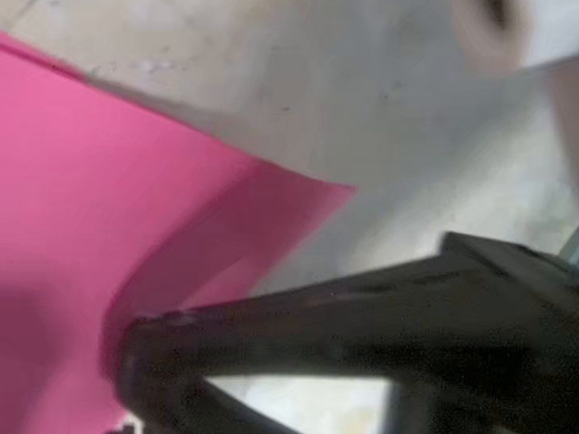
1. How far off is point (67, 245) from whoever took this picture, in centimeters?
It's roughly 10.9 centimeters from the lens.
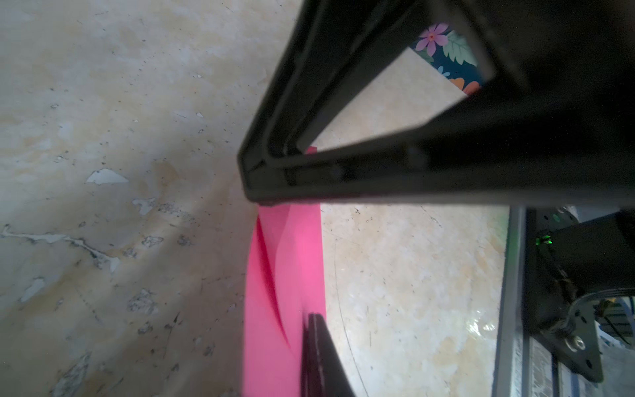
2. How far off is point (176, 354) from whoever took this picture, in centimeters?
It's roughly 11.8 centimeters from the lens.
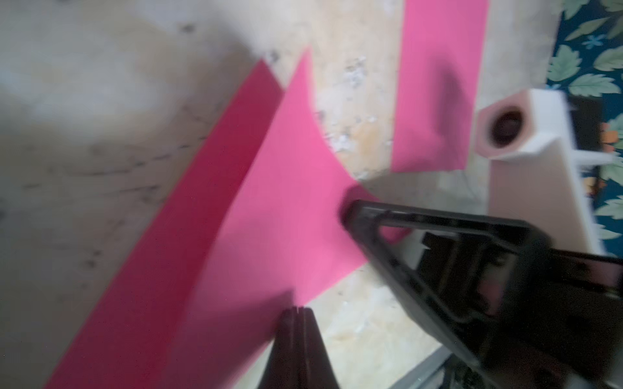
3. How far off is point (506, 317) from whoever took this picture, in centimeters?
It's roughly 9.7 centimeters from the lens.
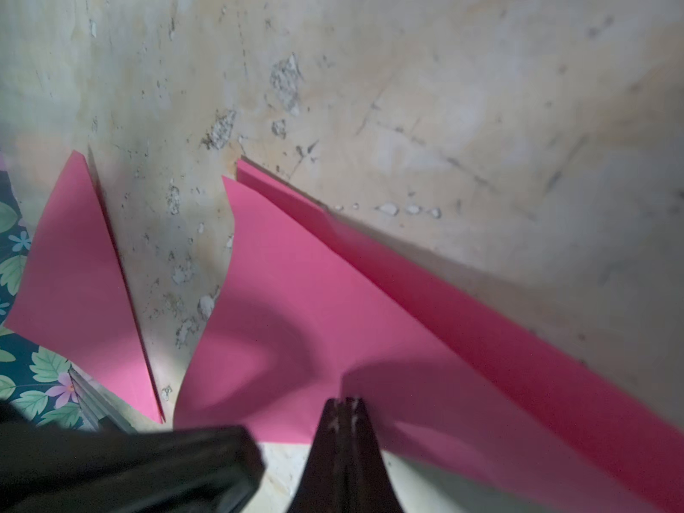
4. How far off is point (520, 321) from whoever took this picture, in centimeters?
It's roughly 6.4 centimeters from the lens.
